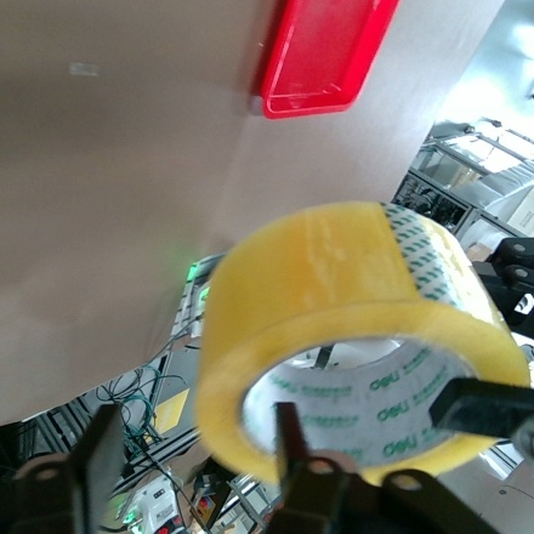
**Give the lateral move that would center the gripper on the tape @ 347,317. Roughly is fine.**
right: 6 centimeters

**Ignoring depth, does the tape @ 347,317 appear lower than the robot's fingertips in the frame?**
no

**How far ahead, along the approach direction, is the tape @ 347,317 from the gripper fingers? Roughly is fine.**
3 centimeters

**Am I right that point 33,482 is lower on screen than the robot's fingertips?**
yes

